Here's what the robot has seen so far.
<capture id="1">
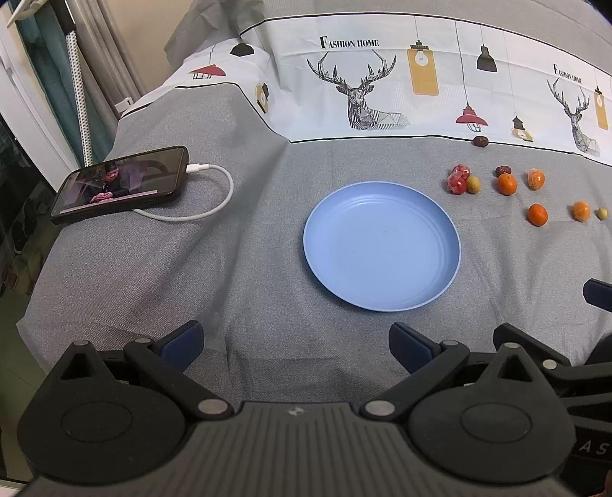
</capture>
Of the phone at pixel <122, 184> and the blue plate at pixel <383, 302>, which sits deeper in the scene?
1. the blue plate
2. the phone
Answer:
1. the blue plate
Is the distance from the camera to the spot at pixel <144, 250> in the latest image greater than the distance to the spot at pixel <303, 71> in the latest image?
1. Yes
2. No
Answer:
2. No
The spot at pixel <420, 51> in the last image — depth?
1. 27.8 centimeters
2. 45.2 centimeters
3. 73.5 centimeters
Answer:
2. 45.2 centimeters
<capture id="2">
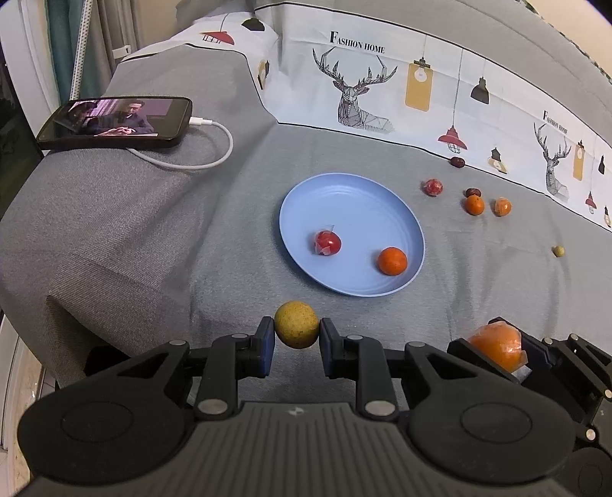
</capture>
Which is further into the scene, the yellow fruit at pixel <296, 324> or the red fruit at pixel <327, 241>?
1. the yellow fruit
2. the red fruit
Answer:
2. the red fruit
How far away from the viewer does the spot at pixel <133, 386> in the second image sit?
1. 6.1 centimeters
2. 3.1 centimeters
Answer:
1. 6.1 centimeters
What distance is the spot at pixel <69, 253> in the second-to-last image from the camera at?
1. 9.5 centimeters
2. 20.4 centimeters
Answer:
2. 20.4 centimeters
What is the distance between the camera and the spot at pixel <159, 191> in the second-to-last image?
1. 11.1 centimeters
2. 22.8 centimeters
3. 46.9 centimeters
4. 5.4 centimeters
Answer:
2. 22.8 centimeters
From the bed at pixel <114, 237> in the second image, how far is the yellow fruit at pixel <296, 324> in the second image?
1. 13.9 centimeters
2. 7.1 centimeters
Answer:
1. 13.9 centimeters
